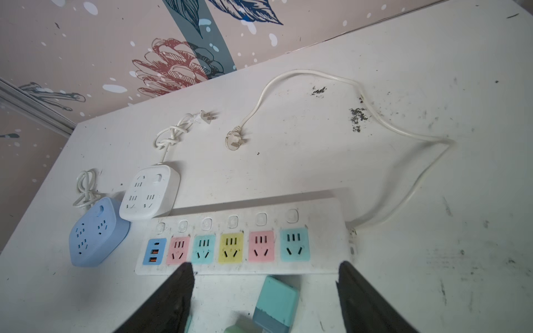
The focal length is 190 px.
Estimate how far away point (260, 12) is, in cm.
40.8
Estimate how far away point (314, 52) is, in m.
0.41
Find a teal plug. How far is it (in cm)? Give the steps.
Pixel: (276, 299)
Edges: (257, 300), (295, 313)
Apparent span = √((295 - 257)² + (313 - 300)²) = 40 px
Actual span ≈ 4.3 cm
Distance from the camera = focal length · actual span / apparent span = 190 · 4.3 / 40 = 20.4 cm
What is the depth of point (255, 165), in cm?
32.8
